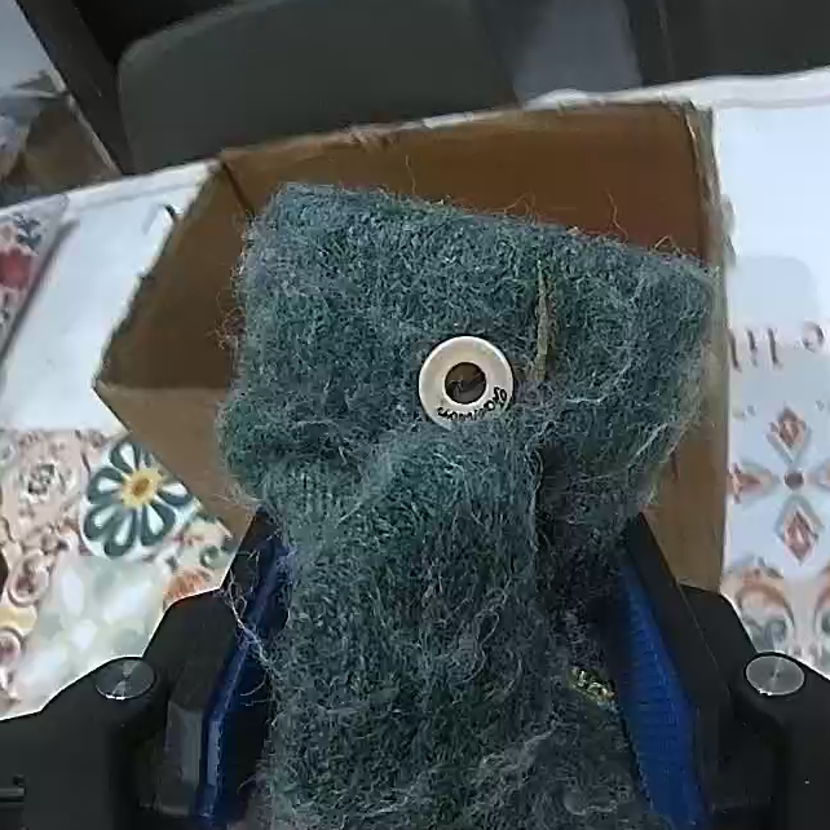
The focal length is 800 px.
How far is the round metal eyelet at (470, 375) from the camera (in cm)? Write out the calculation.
Real span ≈ 1.1 cm
Edge pixels: (420, 386), (510, 368)
Span in pixels = √((510 − 420)² + (386 − 368)²) = 92 px
Distance = focal length × real span ÷ span in pixels = 800 × 1.1 ÷ 92 = 9.6 cm
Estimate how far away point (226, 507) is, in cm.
34.6
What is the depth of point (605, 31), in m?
2.124
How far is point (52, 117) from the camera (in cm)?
165.0
